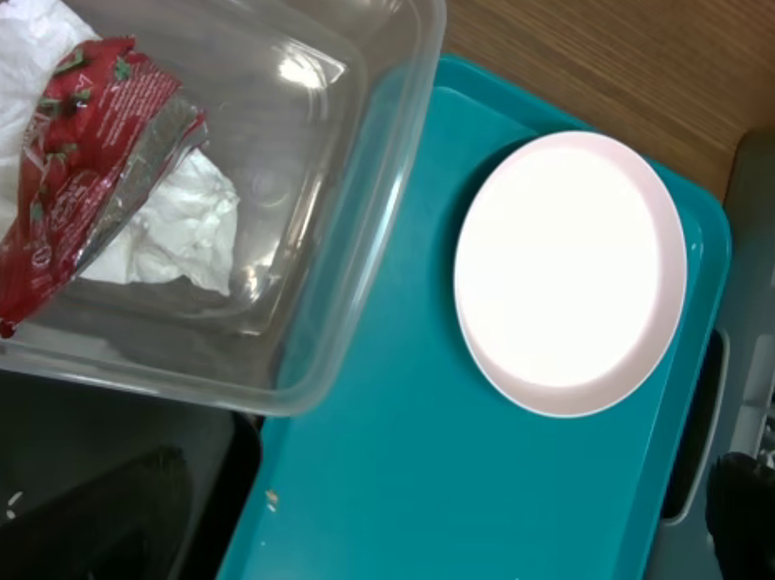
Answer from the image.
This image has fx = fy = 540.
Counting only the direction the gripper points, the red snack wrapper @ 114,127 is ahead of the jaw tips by 14.6 centimetres.
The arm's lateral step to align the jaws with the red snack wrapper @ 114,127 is 13.3 centimetres left.
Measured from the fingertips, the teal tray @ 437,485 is 27.1 centimetres away.
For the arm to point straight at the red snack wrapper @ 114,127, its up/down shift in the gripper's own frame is 3.4 centimetres up.
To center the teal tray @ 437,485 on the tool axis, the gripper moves 1.0 centimetres left and 19.9 centimetres down.
